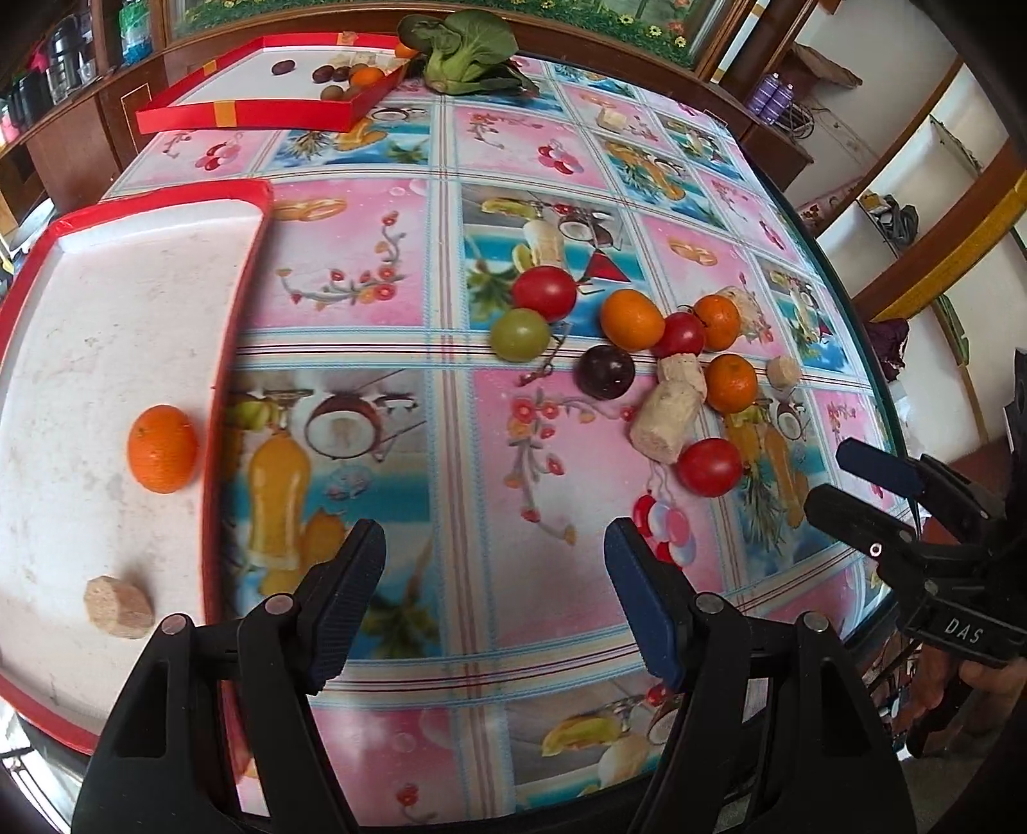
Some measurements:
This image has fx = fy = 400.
Estimate the green grape at 518,337's real width, not how big it looks in the image. No need to be exact. Use a full sentence. Width-wise, the green grape at 518,337 comes in at 3 cm.
